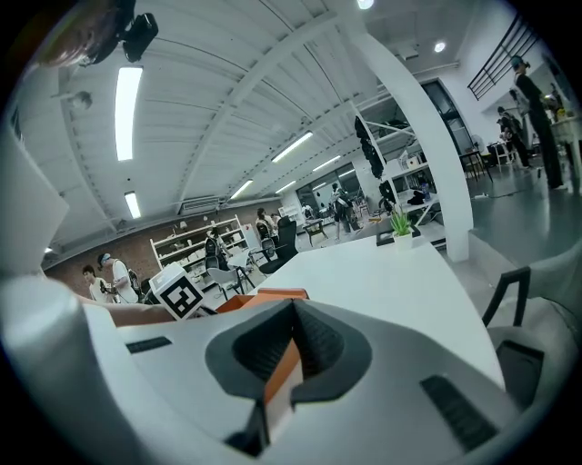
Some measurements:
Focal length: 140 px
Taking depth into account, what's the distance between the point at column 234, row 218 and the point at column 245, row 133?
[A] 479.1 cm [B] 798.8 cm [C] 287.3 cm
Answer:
C
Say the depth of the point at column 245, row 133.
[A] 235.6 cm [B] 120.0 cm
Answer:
A
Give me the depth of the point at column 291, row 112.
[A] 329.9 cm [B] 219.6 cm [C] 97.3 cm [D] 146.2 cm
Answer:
B
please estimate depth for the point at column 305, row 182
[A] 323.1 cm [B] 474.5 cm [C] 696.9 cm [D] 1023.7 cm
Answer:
B
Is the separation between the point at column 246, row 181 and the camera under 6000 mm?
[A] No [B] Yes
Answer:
B
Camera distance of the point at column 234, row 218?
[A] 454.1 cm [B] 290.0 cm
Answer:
A
